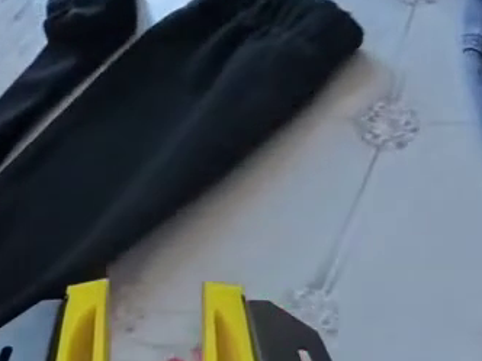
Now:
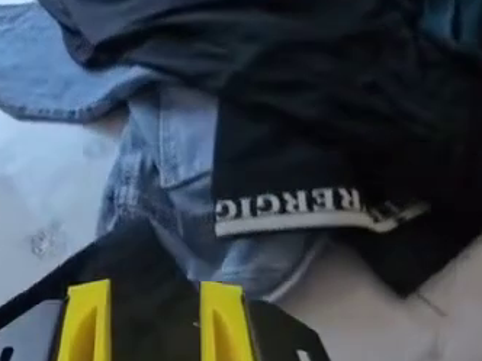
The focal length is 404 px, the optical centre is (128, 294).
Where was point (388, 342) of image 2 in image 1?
out of view
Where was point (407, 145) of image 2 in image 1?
out of view
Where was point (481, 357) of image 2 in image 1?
out of view
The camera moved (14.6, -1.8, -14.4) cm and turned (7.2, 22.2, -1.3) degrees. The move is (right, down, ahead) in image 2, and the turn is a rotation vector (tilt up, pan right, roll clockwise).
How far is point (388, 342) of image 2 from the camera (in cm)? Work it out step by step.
Match in image 1: out of view, so can't triangulate
Depth by eye ≈ 27.5 cm
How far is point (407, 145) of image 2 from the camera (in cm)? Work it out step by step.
Match in image 1: out of view, so can't triangulate
Depth by eye ≈ 24.3 cm
